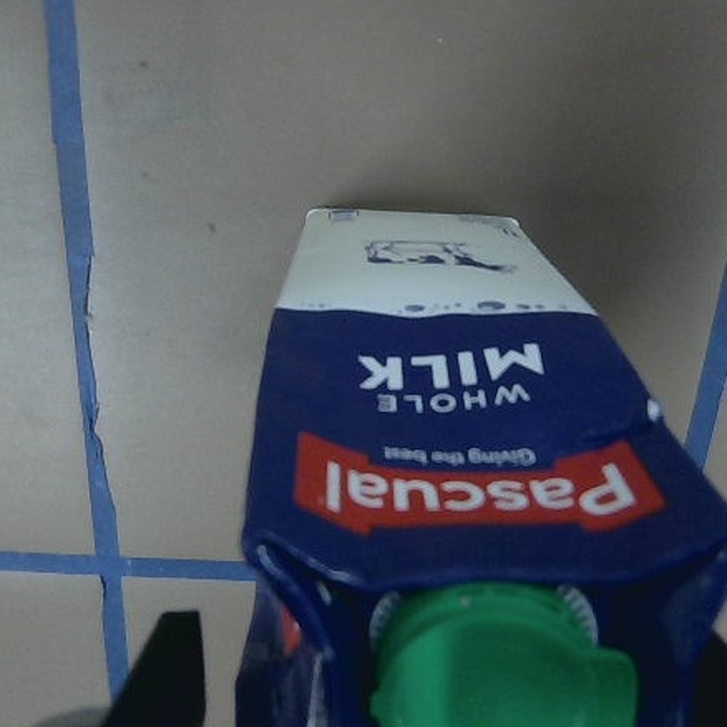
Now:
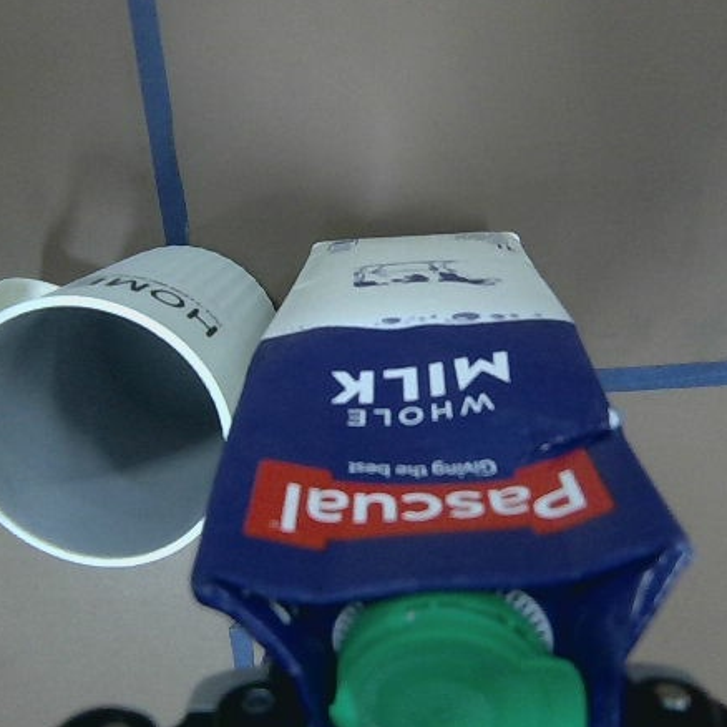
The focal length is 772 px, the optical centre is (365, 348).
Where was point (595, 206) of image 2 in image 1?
out of view
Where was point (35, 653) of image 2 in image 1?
out of view
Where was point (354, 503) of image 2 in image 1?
moved
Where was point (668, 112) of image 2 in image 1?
out of view
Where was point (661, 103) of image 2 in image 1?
out of view
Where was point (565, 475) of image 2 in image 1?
moved
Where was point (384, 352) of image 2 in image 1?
moved
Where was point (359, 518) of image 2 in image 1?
moved
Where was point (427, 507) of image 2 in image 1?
moved
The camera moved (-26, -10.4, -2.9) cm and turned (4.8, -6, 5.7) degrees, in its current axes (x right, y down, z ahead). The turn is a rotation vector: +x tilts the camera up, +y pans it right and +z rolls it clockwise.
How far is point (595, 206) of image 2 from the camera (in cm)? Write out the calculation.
In image 1: out of view, so can't triangulate
Depth by eye ≈ 27.9 cm
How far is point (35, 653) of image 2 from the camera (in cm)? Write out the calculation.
In image 1: out of view, so can't triangulate
Depth by eye ≈ 36.0 cm
